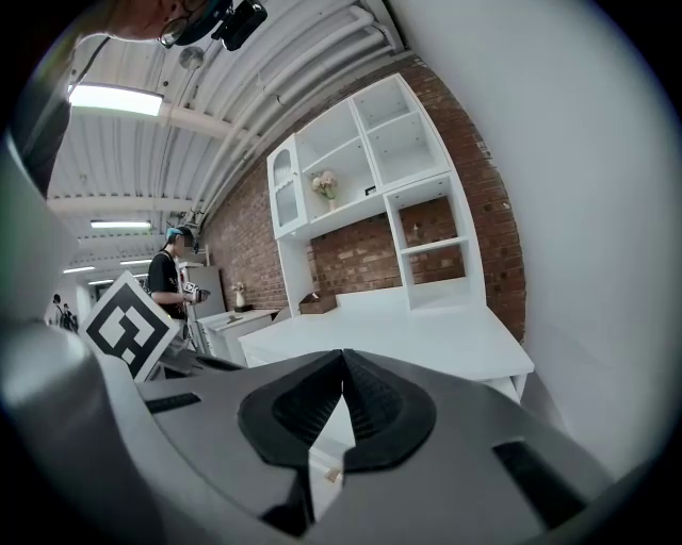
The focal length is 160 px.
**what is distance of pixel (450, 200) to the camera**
63.2 cm

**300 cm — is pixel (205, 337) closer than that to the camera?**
Yep

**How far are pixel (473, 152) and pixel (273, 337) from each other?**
141.0 cm

